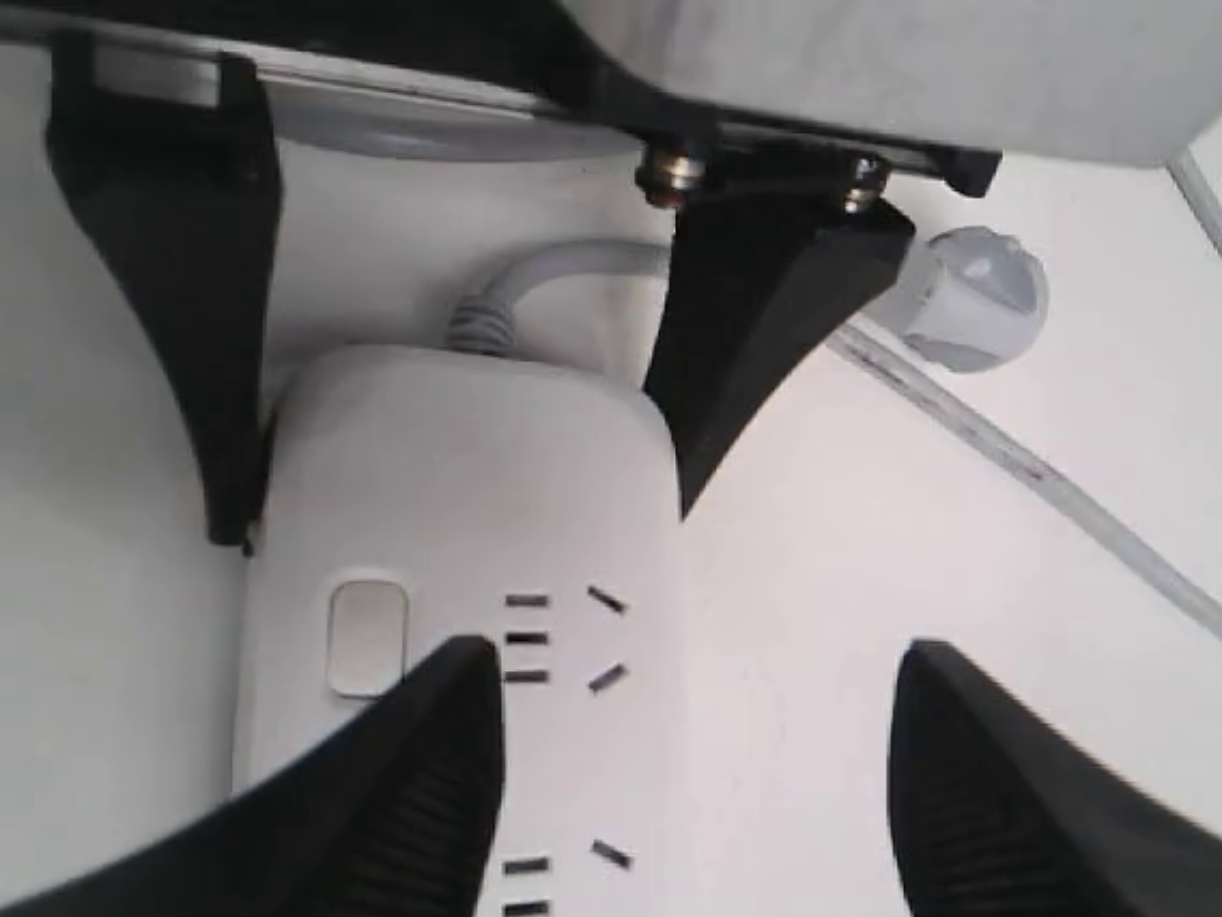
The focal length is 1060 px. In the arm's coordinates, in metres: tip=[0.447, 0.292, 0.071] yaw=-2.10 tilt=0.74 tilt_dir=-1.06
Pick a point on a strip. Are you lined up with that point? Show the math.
Strip: pixel (461, 474)
Where the gripper would land if lowered straight down: (534, 766)
Gap right in the image ≈ -0.015 m
Gap up in the image ≈ 0.047 m
Image right, in the arm's axes = (cos(yaw), sin(yaw)) = (cos(-2.10), sin(-2.10)) = (-0.505, -0.863)
Image up, in the arm's axes = (-sin(yaw), cos(yaw)) = (0.863, -0.505)
Move = gap right × image right + gap up × image up = -0.015 × (-0.505, -0.863) + 0.047 × (0.863, -0.505) = (0.048, -0.011) m
Goal = tip + move = (0.447, 0.292) + (0.048, -0.011) = (0.495, 0.281) m
Length of the move = √(0.048² + (-0.011)²) = 0.049 m
Lined up (within 0.02 m)? 0.049 ≥ 0.02, so no
